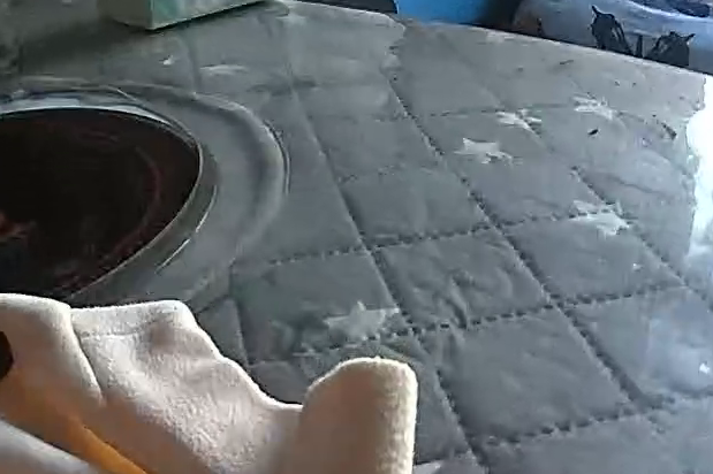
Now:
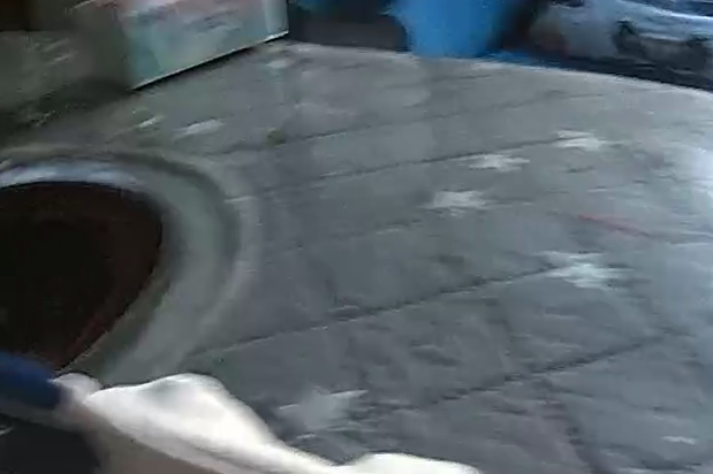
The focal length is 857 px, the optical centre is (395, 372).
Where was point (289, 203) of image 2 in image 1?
[319, 141]
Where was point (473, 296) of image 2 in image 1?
[506, 234]
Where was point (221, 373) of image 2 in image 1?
[268, 286]
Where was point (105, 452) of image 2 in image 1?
moved
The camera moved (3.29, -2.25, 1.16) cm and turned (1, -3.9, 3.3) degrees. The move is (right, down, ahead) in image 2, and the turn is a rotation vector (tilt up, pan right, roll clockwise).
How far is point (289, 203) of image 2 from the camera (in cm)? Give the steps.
Match in image 1: (319, 141)
Lens distortion: small
With the camera's turn undone = (319, 141) rotated by (-1, 3.9, -3.3) degrees = (365, 161)
Disparity in x = 365 − 289 = 76 px
Pixels from centre = 365 − 395 = -30 px
Depth = (focal length × move right − pixels from centre × move ahead) ÷ disparity = (857 × 3.29 − (-30) × 1.16) ÷ 76 = (2819.53 − (-34.8)) ÷ 76 = 2854.33 ÷ 76 = 37.6 cm
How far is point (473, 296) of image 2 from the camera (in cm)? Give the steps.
Match in image 1: (506, 234)
Lens distortion: small
With the camera's turn undone = (506, 234) rotated by (-1, 3.9, -3.3) degrees = (558, 240)
Disparity in x = 558 − 473 = 85 px
Pixels from centre = 558 − 395 = 163 px
Depth = (focal length × move right − pixels from centre × move ahead) ÷ disparity = (857 × 3.29 − 163 × 1.16) ÷ 85 = (2819.53 − 189.08) ÷ 85 = 2630.45 ÷ 85 = 30.9 cm
